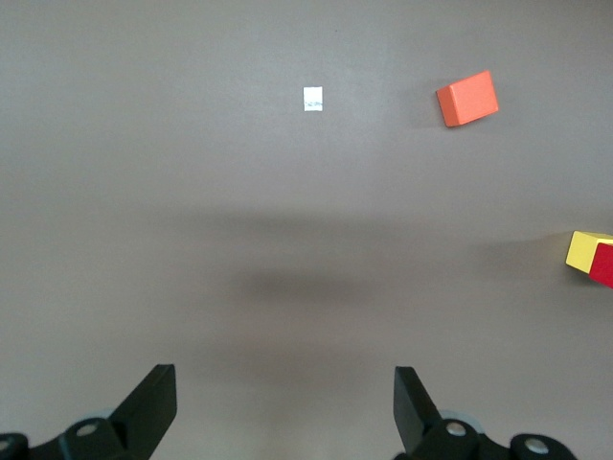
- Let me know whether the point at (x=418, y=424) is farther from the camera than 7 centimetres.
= Yes.
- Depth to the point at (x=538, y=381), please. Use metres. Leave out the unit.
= 0.573
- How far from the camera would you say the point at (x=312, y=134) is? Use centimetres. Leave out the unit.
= 49.0
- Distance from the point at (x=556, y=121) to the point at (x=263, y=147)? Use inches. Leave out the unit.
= 15.2
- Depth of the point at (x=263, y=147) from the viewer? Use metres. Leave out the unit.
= 0.494
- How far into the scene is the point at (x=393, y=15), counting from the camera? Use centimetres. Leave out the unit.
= 45.6
